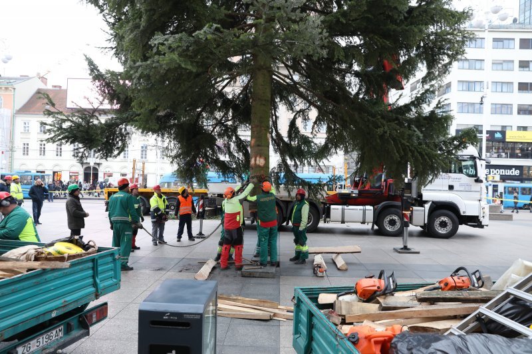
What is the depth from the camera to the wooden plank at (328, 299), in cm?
379.3
